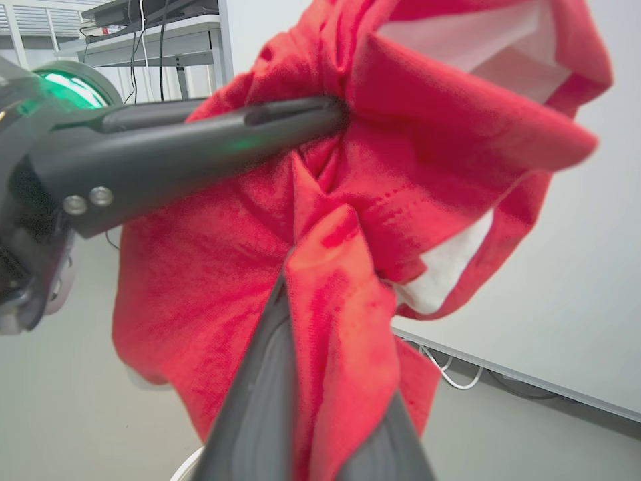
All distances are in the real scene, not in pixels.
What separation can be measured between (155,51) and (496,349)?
4.097 ft

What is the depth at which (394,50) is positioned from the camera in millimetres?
64

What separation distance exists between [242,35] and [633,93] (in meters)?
0.684

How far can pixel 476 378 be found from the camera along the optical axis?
0.716 metres

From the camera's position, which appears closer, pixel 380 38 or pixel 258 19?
pixel 380 38

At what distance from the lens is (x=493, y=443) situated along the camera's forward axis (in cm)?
58.7

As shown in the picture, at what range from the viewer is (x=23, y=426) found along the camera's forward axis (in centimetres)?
62.6

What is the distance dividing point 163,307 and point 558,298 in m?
0.637

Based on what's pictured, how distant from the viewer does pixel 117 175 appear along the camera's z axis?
0.231ft

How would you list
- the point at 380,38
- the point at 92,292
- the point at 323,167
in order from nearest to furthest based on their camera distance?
the point at 380,38 < the point at 323,167 < the point at 92,292

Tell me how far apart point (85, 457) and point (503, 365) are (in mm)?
814

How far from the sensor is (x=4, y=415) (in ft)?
2.131

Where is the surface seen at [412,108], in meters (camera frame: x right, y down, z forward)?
(0.020, -0.028, 0.070)

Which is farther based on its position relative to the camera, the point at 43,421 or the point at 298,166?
the point at 43,421

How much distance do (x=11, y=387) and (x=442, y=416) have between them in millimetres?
964

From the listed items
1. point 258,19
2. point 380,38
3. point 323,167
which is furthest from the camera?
point 258,19

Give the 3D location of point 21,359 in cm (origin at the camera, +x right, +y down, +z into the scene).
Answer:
(-77.2, 30.6, 79.7)

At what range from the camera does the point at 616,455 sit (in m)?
0.552

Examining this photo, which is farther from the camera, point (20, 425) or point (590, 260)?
point (20, 425)

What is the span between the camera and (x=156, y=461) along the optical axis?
0.568 m

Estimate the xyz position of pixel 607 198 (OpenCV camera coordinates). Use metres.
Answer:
(0.414, -0.061, 0.460)

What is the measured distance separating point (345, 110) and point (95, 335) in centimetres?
104.8

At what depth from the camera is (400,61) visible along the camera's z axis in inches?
2.51
